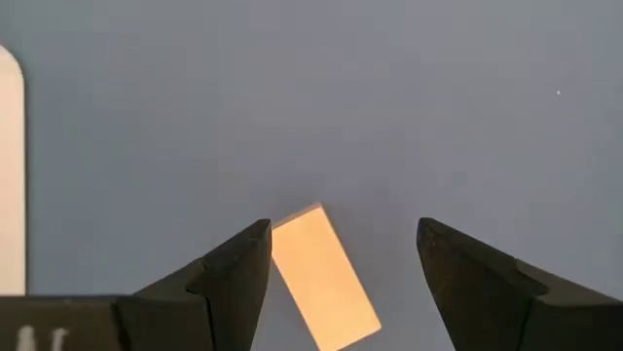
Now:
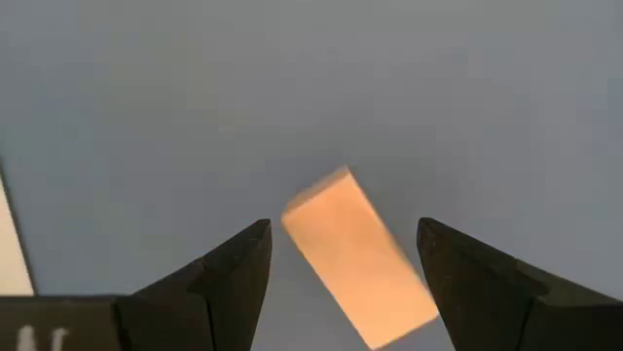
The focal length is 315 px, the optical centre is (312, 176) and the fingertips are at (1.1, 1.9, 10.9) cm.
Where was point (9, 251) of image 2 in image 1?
[13, 248]
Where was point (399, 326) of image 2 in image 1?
[349, 336]
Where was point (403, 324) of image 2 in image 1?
[352, 334]
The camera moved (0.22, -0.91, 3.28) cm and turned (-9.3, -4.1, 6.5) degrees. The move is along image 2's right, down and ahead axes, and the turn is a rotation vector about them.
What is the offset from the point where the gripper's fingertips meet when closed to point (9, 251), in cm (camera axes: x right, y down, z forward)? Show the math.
In image 1: (13, 248)
Lens distortion: small
Without the rotation = (13, 248) rotated by (9.3, 4.1, -6.5) degrees = (67, 222)
Shift in x = 67 - 9 = 58 px
Pixels from centre = 67 - 312 = -245 px
Depth = (focal length * move right - pixels from centre * move ahead) / shift = (315 * 0.22 - (-245) * 3.28) / 58 = (69.3 - (-803.6)) / 58 = 872.9 / 58 = 15.0 cm
Right of the camera: about -14.6 cm
Down from the camera: about 3.6 cm
From the fingertips = (right, down, depth) - fingertips = (-14.6, 3.6, 15.0) - (1.1, 1.9, 10.9) = (-15.7, 1.7, 4.1) cm
Is that point where the fingertips would close? no
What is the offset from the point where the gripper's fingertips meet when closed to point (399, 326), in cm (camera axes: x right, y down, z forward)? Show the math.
In image 1: (349, 336)
Lens distortion: small
Without the rotation = (349, 336) rotated by (9.3, 4.1, -6.5) degrees = (383, 272)
Shift in y = 272 - 326 = -54 px
Pixels from centre = 272 - 176 = 96 px
Depth = (focal length * move down - pixels from centre * move ahead) / shift = (315 * (-0.91) - 96 * 3.28) / (-54) = (-286.65 - 314.88) / (-54) = -601.53 / (-54) = 11.1 cm
Right of the camera = (x - centre x) * depth / focal length = (399 - 312) * 11.1 / 315 = 3.1 cm
Down from the camera = (y - centre y) * depth / focal length = (326 - 176) * 11.1 / 315 = 5.3 cm
From the fingertips = (right, down, depth) - fingertips = (3.1, 5.3, 11.1) - (1.1, 1.9, 10.9) = (2.0, 3.4, 0.2) cm
Is that point where the fingertips would close? no
